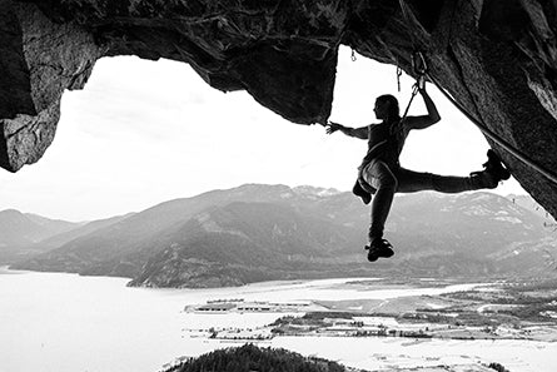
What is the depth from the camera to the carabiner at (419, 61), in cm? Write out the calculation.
Opposite edges: (417, 50), (422, 76)
True span across the view ≈ 23.2 cm
Apparent span = √((422 - 417)² + (76 - 50)²) = 26 px
Focal length ≈ 430 px
Depth = focal length · true span / apparent span = 430 · 23.2 / 26 = 383.7 cm
